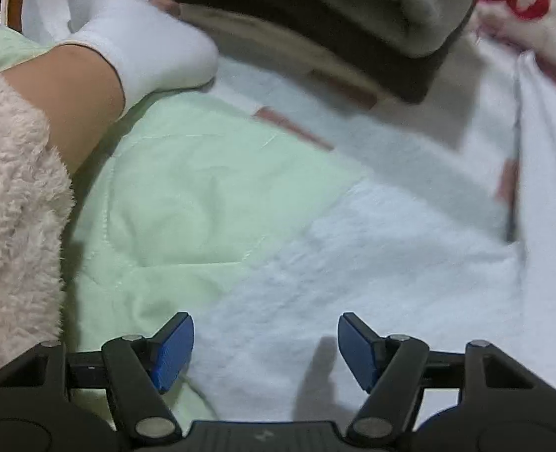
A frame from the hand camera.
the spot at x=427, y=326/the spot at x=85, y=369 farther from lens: The spot at x=427, y=326
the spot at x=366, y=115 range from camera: 11.7 inches
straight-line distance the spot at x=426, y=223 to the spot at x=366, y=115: 4.8 inches
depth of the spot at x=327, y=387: 6.4 inches
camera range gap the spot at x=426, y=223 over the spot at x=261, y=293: 1.3 inches
